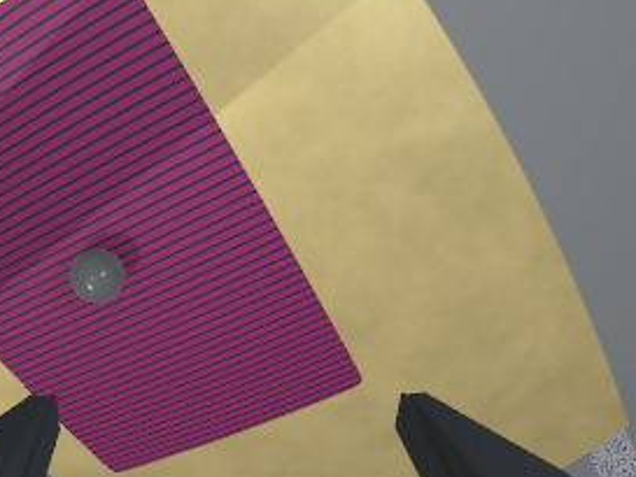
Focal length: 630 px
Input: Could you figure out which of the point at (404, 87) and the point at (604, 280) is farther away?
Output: the point at (604, 280)
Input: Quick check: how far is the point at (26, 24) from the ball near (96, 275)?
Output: around 179 millimeters
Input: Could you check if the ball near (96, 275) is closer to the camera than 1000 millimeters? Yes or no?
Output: yes
